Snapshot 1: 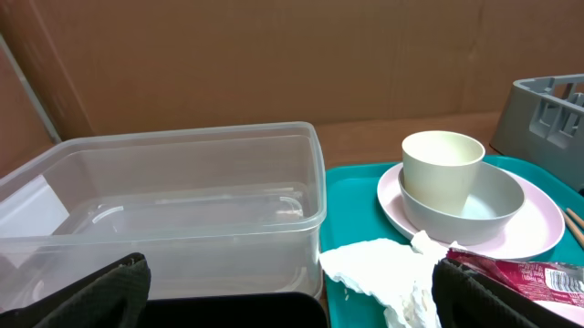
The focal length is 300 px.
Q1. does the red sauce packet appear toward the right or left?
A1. right

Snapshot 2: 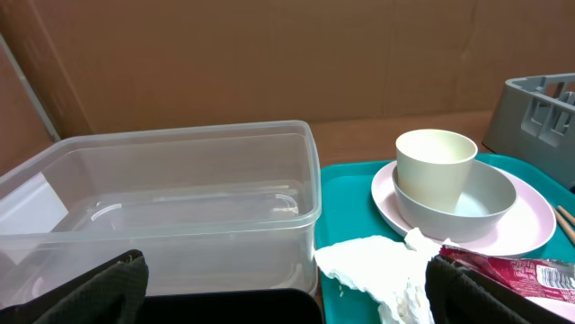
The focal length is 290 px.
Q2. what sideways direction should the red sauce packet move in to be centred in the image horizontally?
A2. left

